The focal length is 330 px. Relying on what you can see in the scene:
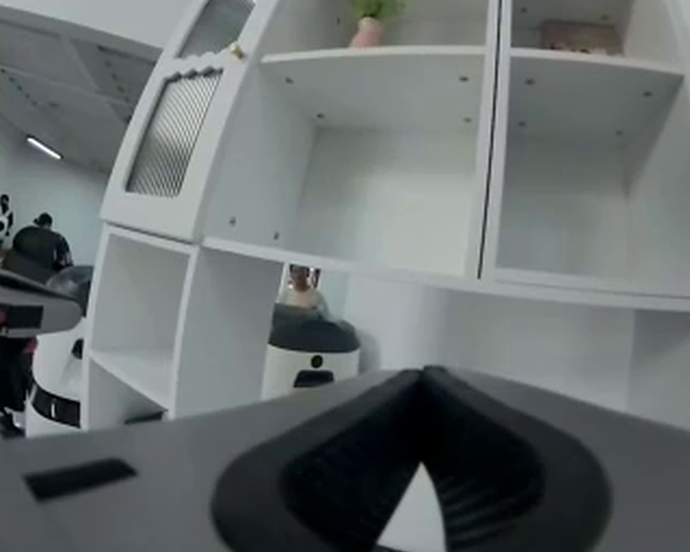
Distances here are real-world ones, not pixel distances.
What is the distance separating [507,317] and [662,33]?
74.1 centimetres

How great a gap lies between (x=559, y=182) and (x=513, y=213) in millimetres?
109

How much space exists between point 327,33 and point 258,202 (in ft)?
1.43

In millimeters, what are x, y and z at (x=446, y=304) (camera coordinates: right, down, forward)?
(338, 103, 1083)

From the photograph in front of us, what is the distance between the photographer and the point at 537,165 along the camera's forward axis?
0.52 m

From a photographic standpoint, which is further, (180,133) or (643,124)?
(180,133)

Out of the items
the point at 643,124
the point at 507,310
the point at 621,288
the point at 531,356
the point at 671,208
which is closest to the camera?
the point at 621,288

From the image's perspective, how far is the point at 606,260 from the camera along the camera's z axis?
47.0 centimetres

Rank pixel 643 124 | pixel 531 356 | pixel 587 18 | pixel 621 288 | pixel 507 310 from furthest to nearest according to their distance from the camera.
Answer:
pixel 507 310 → pixel 531 356 → pixel 587 18 → pixel 643 124 → pixel 621 288

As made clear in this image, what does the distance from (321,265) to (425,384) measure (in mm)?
315

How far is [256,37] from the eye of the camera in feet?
1.59

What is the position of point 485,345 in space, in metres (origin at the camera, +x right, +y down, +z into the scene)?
(0.388, 0.210, 0.882)

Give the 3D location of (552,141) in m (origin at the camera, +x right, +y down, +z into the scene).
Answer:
(0.399, -0.251, 0.508)

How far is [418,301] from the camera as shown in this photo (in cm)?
125.2

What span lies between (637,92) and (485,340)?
0.74 meters

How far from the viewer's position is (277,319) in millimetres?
1382

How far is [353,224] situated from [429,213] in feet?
0.52

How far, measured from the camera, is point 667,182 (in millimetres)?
312

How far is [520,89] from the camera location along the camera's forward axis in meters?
0.39

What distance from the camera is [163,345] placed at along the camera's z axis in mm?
777

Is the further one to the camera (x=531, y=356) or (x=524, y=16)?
(x=531, y=356)

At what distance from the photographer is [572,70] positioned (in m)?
0.31

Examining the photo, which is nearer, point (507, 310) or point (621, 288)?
point (621, 288)
